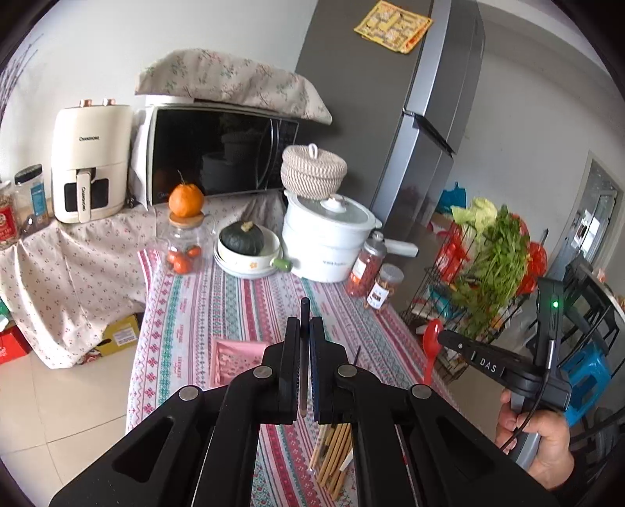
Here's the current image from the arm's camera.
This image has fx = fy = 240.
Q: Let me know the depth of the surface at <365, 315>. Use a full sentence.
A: The surface at <365, 315> sits 57.6cm from the camera.
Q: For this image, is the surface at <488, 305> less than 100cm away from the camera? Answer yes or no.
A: yes
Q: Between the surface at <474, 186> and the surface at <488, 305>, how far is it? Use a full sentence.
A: Between the surface at <488, 305> and the surface at <474, 186>, the distance is 269.5cm.
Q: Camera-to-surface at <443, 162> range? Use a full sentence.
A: From where the picture was taken, the surface at <443, 162> is about 104.3cm away.
